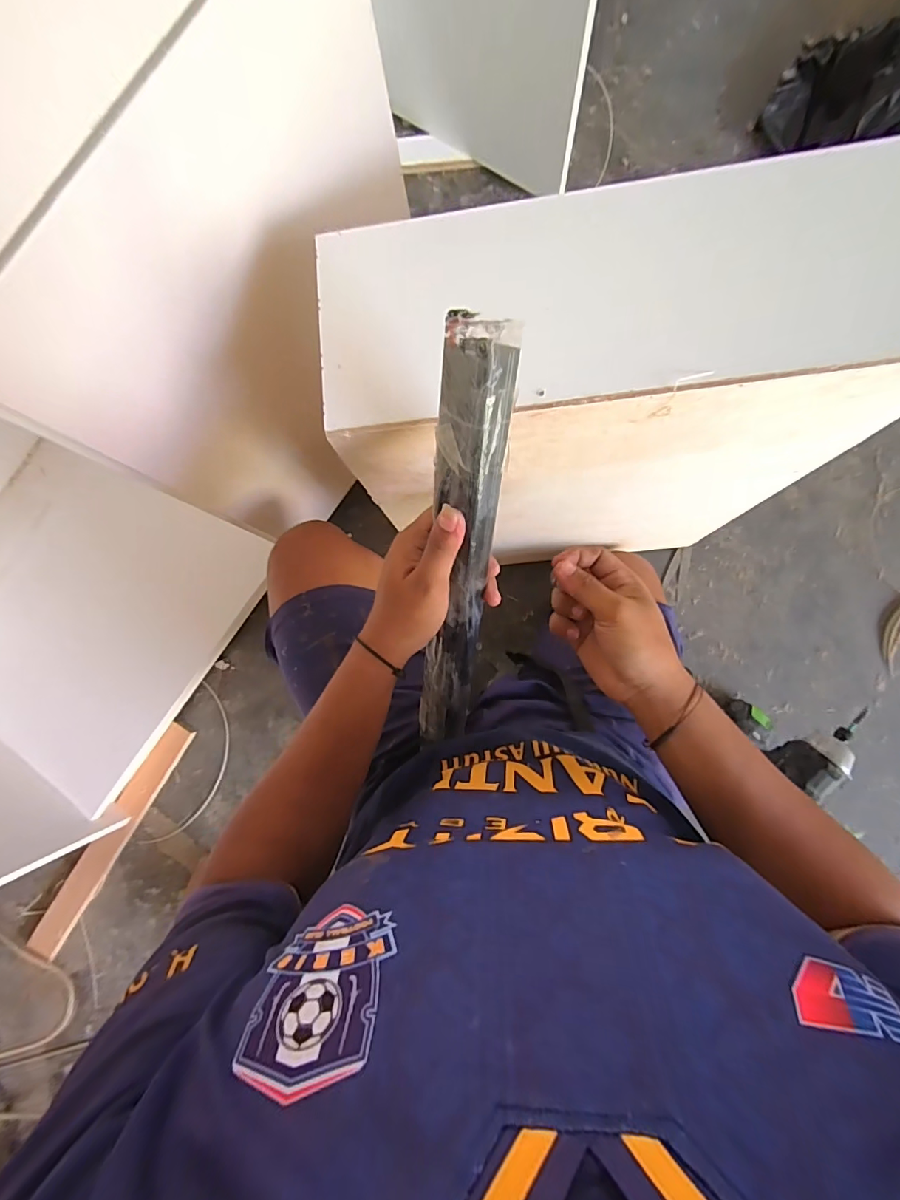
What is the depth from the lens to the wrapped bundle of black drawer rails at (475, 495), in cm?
35.7
